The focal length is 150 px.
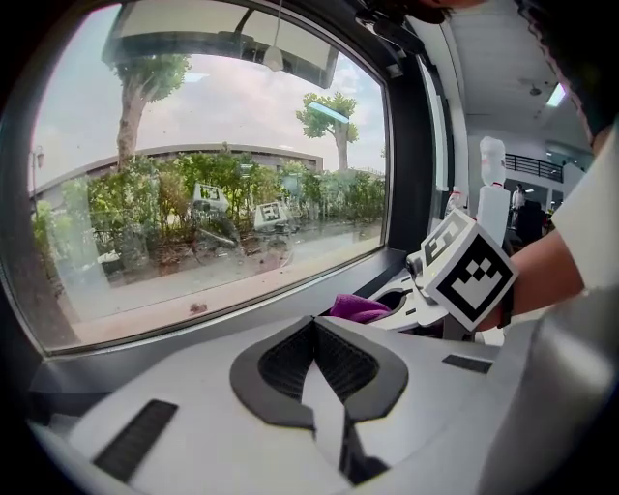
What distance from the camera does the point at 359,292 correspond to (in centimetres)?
23.9

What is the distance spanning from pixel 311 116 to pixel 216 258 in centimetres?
28.7

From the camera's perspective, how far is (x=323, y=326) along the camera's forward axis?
0.291 feet

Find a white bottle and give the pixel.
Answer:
(492,183)

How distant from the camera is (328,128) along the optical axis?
240 mm

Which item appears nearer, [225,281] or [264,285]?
[225,281]

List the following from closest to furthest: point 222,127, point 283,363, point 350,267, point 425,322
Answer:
point 283,363 → point 425,322 → point 222,127 → point 350,267

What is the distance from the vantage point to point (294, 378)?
76mm

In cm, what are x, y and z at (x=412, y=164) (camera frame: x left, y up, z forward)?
(-28.1, 22.7, 32.6)

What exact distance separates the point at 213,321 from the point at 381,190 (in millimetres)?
485

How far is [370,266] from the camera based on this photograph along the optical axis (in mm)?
314

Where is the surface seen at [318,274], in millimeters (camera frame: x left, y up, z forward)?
(-15, -53, 278)

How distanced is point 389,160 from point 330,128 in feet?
0.778

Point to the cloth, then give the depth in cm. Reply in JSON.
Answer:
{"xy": [361, 308], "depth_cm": 16.7}

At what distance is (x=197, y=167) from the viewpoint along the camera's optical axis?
0.141 m

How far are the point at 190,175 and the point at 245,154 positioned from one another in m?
0.078

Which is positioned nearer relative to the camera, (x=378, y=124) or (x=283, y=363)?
(x=283, y=363)

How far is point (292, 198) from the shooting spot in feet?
0.761

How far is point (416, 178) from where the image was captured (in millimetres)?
328
